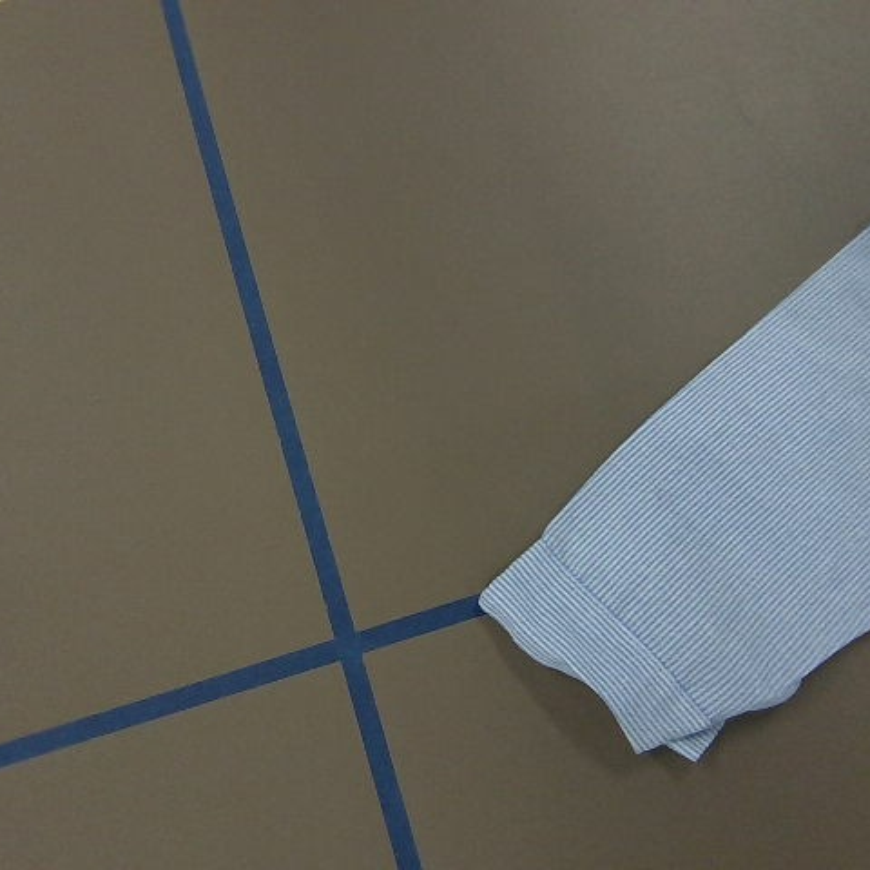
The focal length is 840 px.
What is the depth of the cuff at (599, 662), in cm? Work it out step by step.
Real size: about 11.2 cm
Endpoints: (508, 569), (693, 758)
Size in pixels = sqrt((693 - 508)^2 + (758 - 569)^2) = 264 px
Distance from the camera = focal length * real size / size in pixels = 840 * 11.2 / 264 = 35.6 cm
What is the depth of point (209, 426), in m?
0.409
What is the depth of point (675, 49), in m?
0.459
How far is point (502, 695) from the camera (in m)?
0.375
